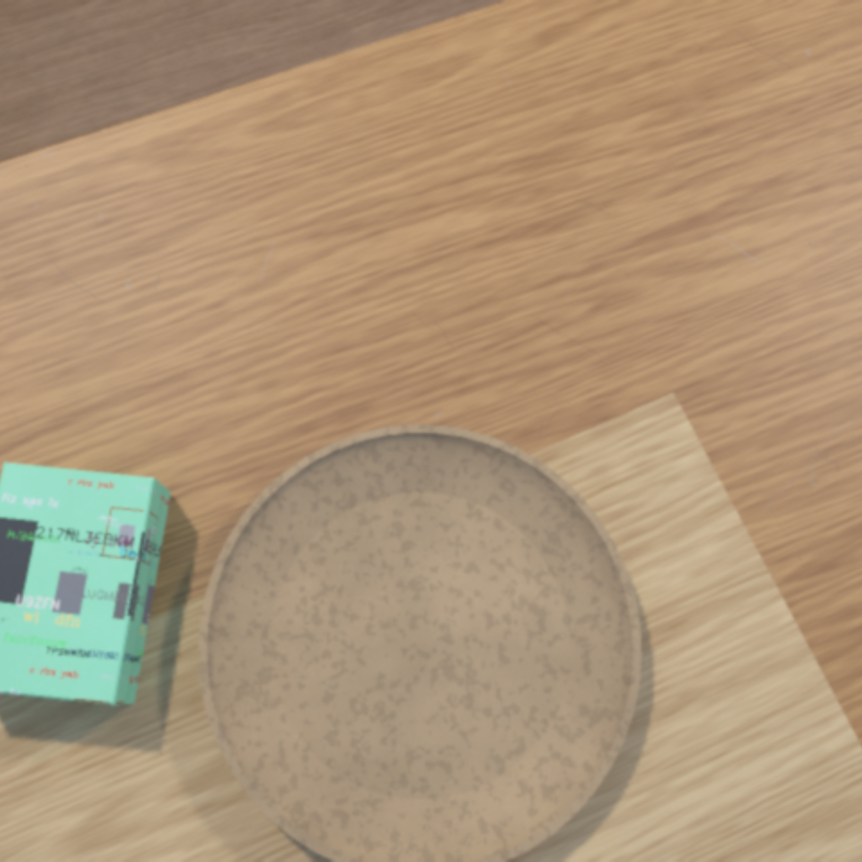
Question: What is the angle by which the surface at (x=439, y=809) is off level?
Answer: 19°

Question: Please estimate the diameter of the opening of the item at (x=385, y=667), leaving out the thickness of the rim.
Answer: 175 millimetres

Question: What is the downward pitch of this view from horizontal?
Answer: 75°

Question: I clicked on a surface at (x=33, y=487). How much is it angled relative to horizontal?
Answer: 0°

